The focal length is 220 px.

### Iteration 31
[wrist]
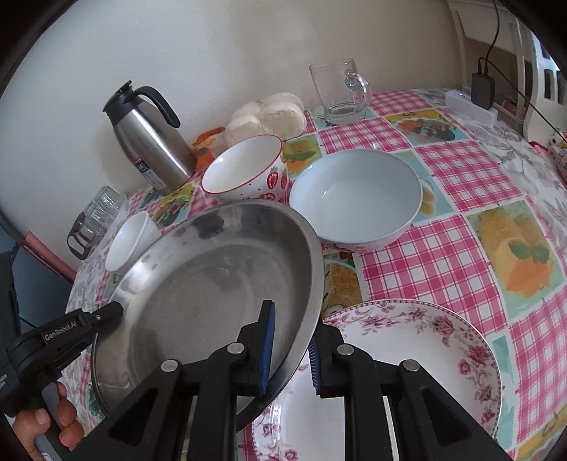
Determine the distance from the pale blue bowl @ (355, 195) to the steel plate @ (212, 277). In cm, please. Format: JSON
{"answer_cm": 15.6}
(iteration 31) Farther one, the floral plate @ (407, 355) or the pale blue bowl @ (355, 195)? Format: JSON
{"answer": "pale blue bowl"}
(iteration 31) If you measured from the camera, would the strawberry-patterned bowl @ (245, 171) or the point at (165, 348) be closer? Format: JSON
{"answer": "point at (165, 348)"}

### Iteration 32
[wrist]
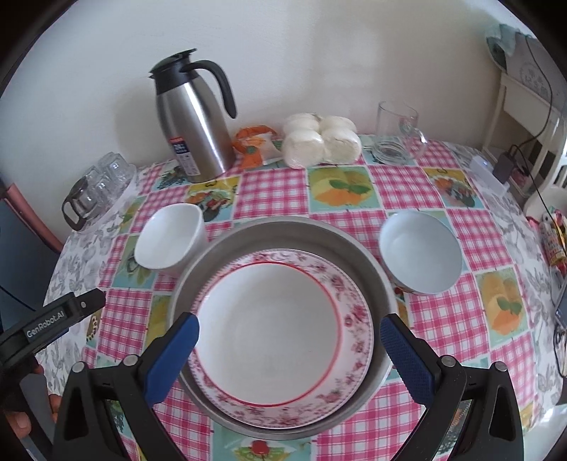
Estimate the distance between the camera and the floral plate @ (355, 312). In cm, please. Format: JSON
{"answer_cm": 20.0}

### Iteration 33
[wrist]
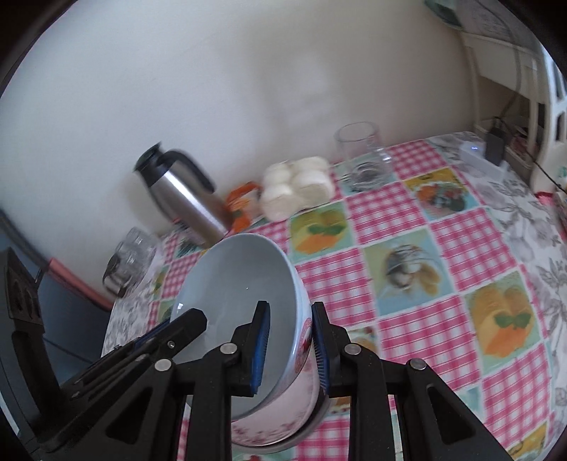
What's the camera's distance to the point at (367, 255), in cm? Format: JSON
{"answer_cm": 32.3}
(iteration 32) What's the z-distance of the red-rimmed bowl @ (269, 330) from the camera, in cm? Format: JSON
{"answer_cm": 21.7}
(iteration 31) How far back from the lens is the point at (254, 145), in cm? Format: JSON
{"answer_cm": 27.9}
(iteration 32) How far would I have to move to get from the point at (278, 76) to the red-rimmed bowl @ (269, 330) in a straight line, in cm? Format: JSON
{"answer_cm": 50.4}
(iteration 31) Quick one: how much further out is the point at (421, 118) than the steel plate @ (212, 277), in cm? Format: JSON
{"answer_cm": 8.5}
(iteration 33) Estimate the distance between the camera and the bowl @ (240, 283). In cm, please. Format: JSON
{"answer_cm": 15.9}
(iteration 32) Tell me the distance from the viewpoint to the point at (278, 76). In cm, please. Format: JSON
{"answer_cm": 38.0}
